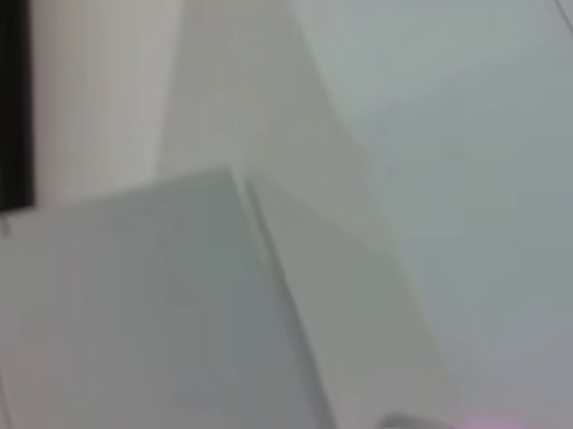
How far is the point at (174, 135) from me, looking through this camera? 1.77 meters
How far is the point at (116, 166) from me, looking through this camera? 2.25 meters
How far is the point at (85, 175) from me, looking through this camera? 2.64 meters
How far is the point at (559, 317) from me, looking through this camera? 0.79 meters
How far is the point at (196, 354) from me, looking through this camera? 1.39 meters
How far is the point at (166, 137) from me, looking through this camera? 1.83 meters
